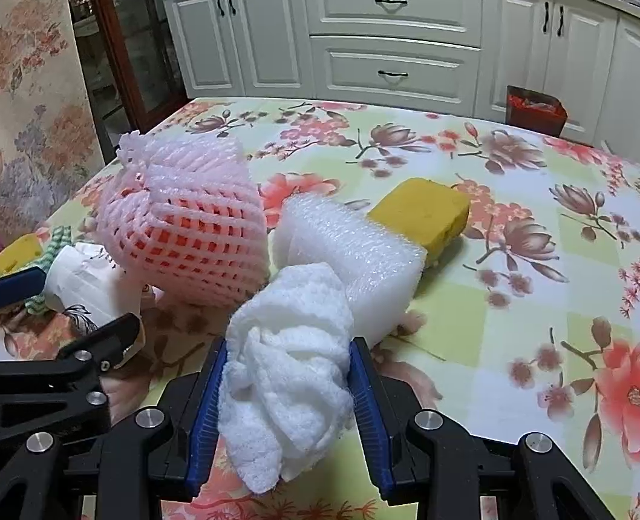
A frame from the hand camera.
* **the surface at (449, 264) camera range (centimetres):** 23.6
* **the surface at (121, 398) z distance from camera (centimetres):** 18.2
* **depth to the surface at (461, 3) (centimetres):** 112.2
